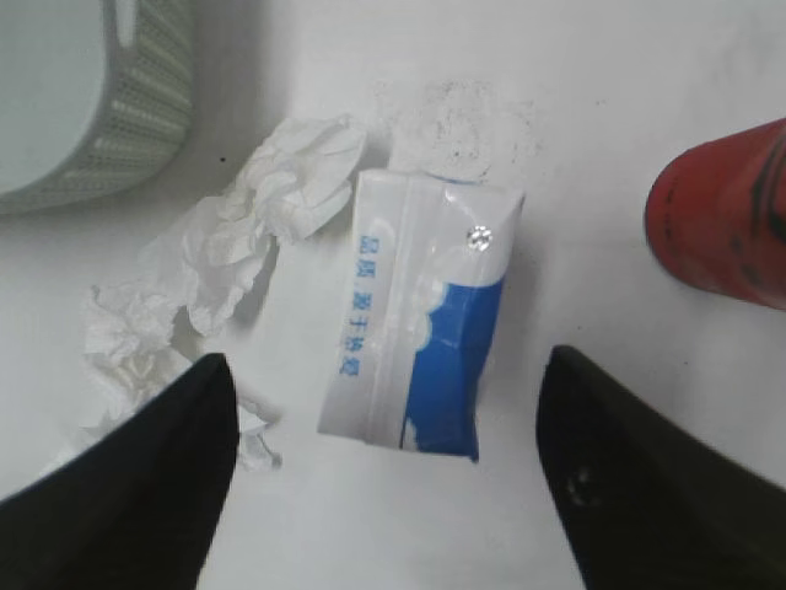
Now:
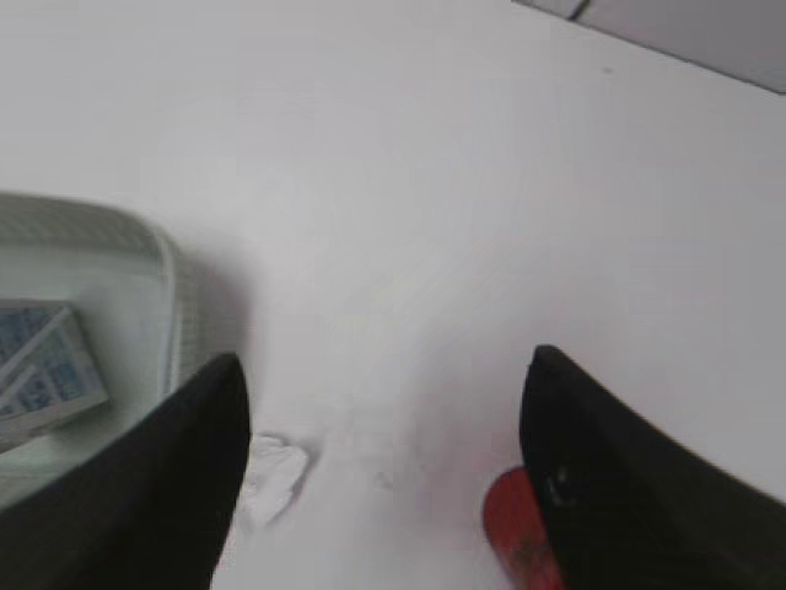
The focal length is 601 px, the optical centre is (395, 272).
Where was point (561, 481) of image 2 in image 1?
on the gripper
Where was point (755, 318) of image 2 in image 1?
out of view
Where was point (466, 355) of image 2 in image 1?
out of view
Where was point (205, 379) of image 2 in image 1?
on the gripper
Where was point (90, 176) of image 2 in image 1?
out of view
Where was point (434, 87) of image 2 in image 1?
out of view
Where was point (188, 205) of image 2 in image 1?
out of view
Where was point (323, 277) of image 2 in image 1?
out of view
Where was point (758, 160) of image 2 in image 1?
out of view
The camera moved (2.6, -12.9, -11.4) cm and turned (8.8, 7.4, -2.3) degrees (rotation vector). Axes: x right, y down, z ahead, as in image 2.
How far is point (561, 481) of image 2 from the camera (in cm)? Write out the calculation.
In image 1: it moves with the camera, so can't triangulate
Estimated depth ≈ 10.1 cm
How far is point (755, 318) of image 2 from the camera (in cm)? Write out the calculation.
In image 1: out of view, so can't triangulate
Estimated depth ≈ 36.7 cm
